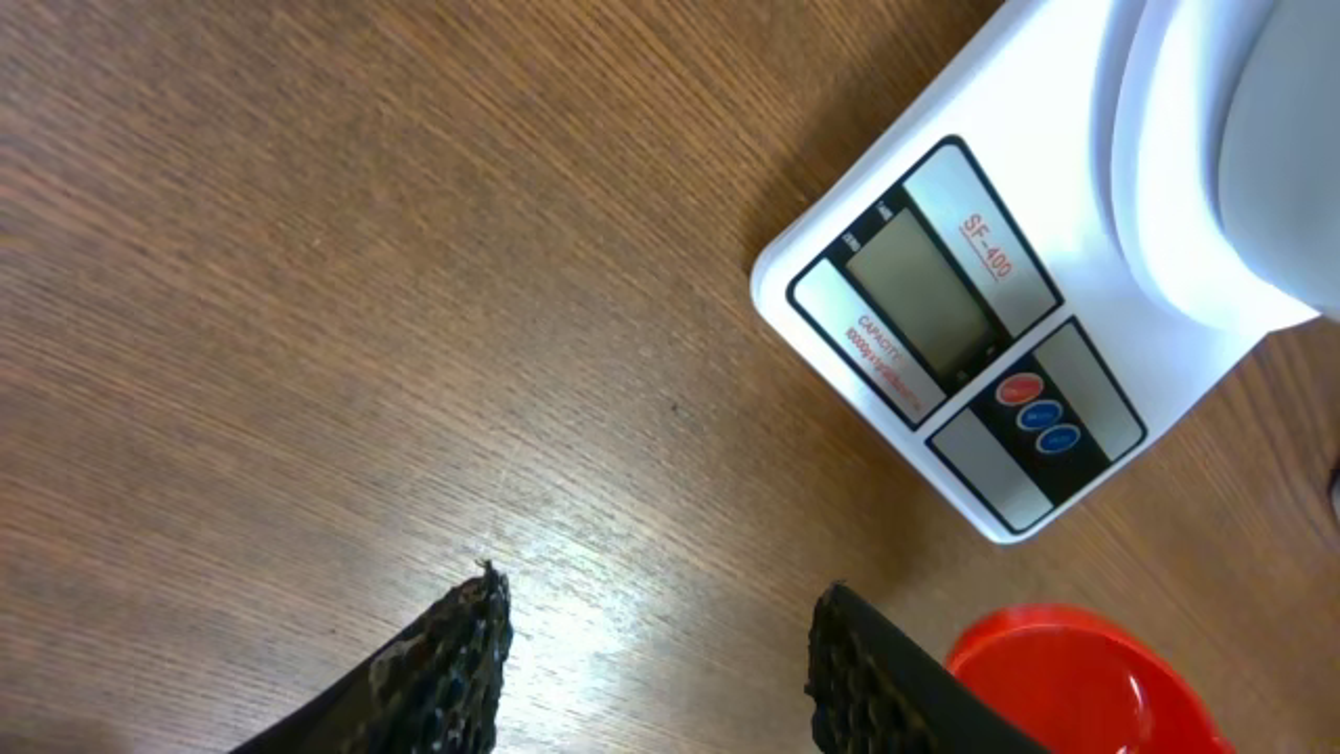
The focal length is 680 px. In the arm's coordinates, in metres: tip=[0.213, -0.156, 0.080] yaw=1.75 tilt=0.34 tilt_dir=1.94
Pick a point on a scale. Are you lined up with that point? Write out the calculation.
Scale: at (1012, 290)
Spot straight below the gripper: (550, 375)
Offset right in the image: about 0.124 m
Offset up in the image: about 0.019 m
Image right, in the arm's axes = (cos(yaw), sin(yaw)) = (cos(1.75), sin(1.75)) = (-0.178, 0.984)
Image up, in the arm's axes = (-sin(yaw), cos(yaw)) = (-0.984, -0.178)
Move = offset right * image right + offset up * image up = 0.124 * (-0.178, 0.984) + 0.019 * (-0.984, -0.178) = (-0.041, 0.119) m
New position = tip + move = (0.213, -0.156) + (-0.041, 0.119) = (0.172, -0.037) m
Length of the move = sqrt((-0.041)^2 + 0.119^2) = 0.126 m
Lined up (within 0.02 m)? 0.126 >= 0.02, so no
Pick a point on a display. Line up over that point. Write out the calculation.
Display: at (901, 269)
Spot straight below the gripper: (550, 375)
Offset right in the image: about 0.089 m
Offset up in the image: about 0.027 m
Image right, in the arm's axes = (cos(yaw), sin(yaw)) = (cos(1.75), sin(1.75)) = (-0.178, 0.984)
Image up, in the arm's axes = (-sin(yaw), cos(yaw)) = (-0.984, -0.178)
Move = offset right * image right + offset up * image up = 0.089 * (-0.178, 0.984) + 0.027 * (-0.984, -0.178) = (-0.042, 0.083) m
New position = tip + move = (0.213, -0.156) + (-0.042, 0.083) = (0.171, -0.073) m
Length of the move = sqrt((-0.042)^2 + 0.083^2) = 0.093 m
Already lined up (within 0.02 m)? 0.093 >= 0.02, so no
